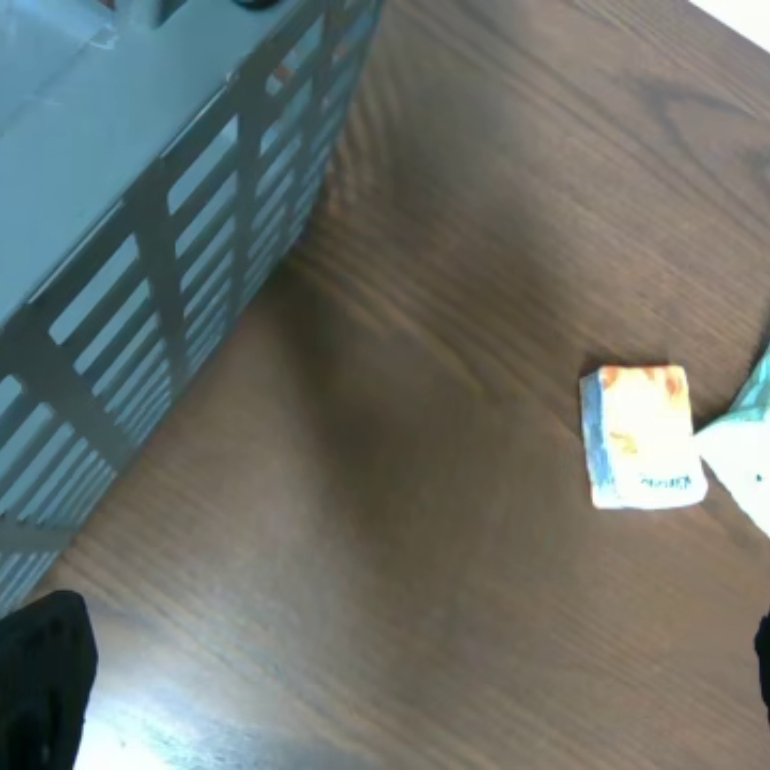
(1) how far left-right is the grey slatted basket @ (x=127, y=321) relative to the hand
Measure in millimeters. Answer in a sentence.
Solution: Compared with the fingertips, the grey slatted basket @ (x=127, y=321) sits off to the side by 73 mm to the left.
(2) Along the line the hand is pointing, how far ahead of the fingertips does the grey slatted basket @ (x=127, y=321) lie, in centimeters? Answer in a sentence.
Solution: In the gripper's forward direction, the gap from the tips to the grey slatted basket @ (x=127, y=321) measures 9.3 cm.
